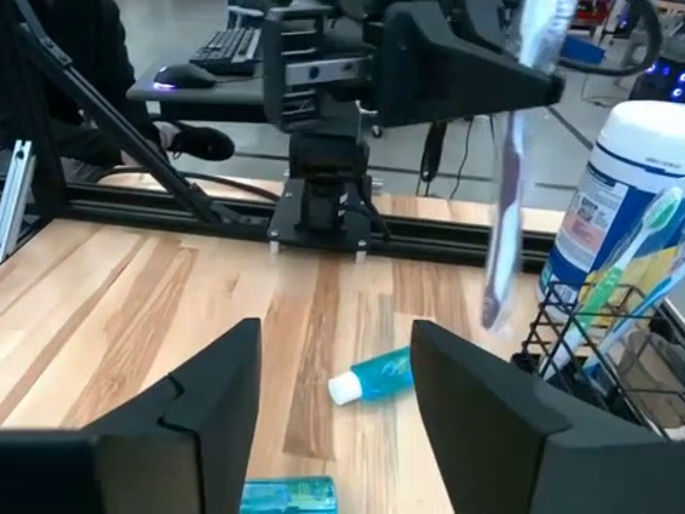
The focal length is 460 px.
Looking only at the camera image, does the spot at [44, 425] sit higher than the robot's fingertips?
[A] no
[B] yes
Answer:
[A] no
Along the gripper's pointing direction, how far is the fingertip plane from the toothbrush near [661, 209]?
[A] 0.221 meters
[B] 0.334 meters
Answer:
[A] 0.221 meters
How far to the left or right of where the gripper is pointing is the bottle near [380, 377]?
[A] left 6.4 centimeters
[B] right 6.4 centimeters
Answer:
[B] right 6.4 centimeters
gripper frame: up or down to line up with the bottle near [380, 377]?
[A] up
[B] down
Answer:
[B] down
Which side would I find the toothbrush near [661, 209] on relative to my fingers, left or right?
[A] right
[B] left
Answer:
[A] right
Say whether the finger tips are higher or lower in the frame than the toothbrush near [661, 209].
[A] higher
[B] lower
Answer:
[B] lower
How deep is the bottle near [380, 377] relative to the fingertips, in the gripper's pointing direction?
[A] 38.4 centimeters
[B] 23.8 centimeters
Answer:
[B] 23.8 centimeters
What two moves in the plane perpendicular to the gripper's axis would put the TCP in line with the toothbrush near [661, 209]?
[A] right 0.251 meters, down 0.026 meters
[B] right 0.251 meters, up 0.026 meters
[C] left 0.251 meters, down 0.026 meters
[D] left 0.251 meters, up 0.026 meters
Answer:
[A] right 0.251 meters, down 0.026 meters
